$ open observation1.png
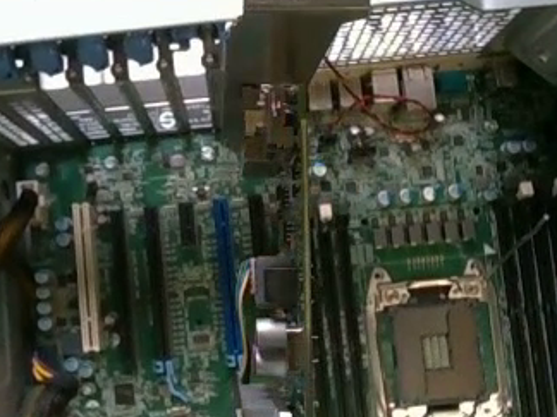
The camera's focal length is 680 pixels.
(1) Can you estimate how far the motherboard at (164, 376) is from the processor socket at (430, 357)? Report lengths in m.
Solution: It comes to 0.155 m.
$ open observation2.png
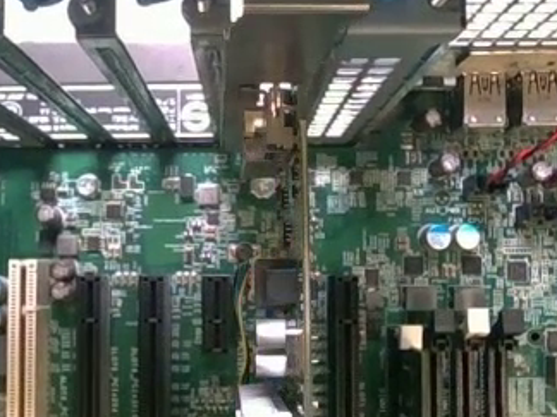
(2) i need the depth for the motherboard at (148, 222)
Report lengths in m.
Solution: About 0.224 m.
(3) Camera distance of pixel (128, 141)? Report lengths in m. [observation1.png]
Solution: Roughly 0.406 m from the viewpoint.
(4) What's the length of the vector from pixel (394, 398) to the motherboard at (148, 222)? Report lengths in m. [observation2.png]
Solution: About 0.099 m, straight-line.
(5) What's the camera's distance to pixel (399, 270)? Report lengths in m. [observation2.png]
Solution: About 0.227 m.
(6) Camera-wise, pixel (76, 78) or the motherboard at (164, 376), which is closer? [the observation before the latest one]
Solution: Pixel (76, 78) is the nearer one.
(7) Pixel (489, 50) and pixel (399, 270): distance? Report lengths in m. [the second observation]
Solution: About 0.074 m, straight-line.
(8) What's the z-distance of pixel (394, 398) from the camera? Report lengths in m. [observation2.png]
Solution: About 0.222 m from the camera.
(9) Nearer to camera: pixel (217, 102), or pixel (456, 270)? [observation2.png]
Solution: Pixel (217, 102) sits closer.
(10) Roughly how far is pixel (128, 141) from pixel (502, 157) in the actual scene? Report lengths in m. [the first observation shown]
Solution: I get 0.225 m.
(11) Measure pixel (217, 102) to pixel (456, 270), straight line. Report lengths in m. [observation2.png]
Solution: Best guess: 0.103 m.
